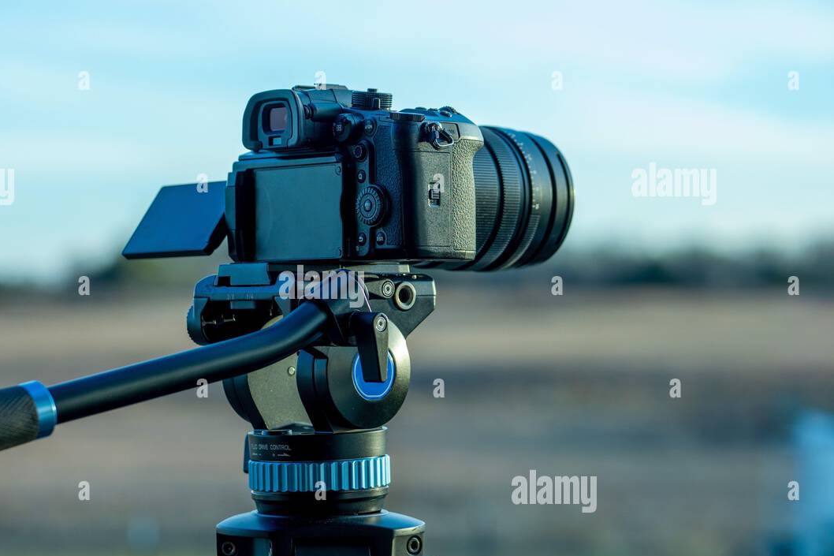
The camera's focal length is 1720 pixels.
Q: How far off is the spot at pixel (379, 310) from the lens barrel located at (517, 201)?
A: Approximately 13.9cm
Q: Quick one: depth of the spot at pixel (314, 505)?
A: Approximately 88.3cm
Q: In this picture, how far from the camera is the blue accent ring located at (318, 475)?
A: Approximately 87.9cm
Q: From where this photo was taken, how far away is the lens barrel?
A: Approximately 97.8cm
